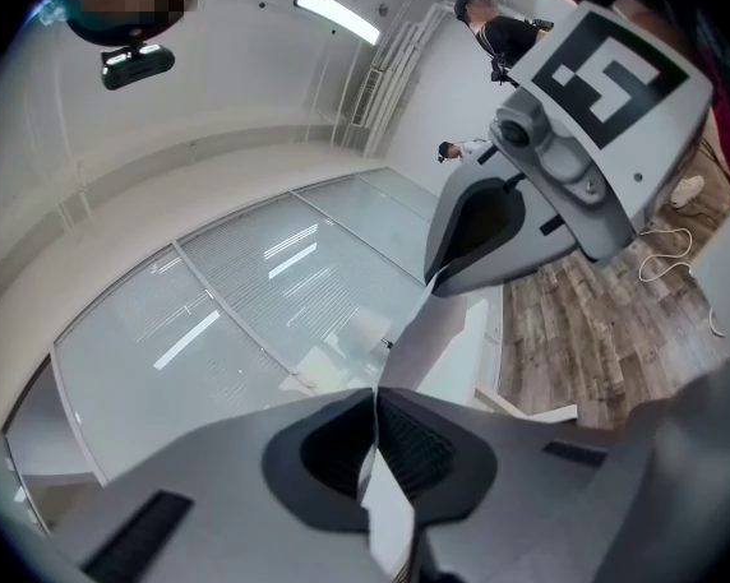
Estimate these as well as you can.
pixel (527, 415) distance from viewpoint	72.8 cm
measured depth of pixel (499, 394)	102.9 cm
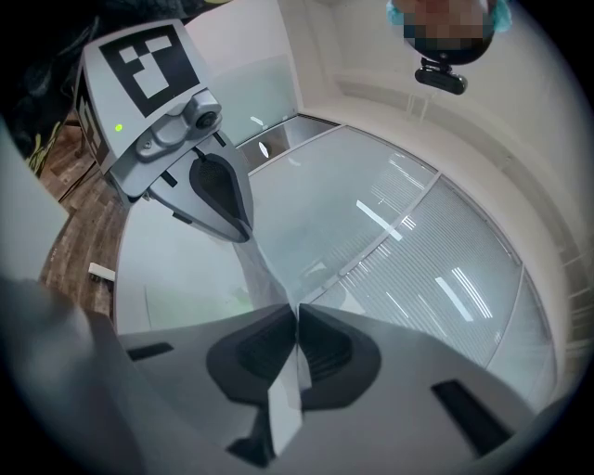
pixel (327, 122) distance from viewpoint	144.3 cm
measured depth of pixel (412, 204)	68.6 cm
